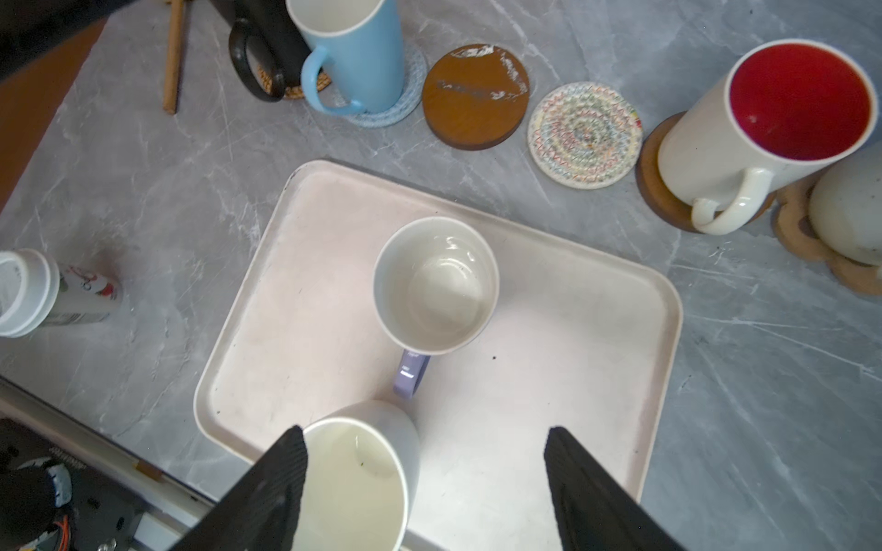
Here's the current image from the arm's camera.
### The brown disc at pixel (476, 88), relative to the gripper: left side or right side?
right

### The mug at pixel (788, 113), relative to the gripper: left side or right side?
right

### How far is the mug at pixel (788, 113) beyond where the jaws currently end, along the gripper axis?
191 mm

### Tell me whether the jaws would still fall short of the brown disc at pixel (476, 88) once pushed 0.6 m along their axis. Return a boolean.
false

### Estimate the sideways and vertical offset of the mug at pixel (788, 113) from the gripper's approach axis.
272 mm right, 79 mm up

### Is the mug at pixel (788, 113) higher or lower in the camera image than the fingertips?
higher

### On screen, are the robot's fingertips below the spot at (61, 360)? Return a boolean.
true

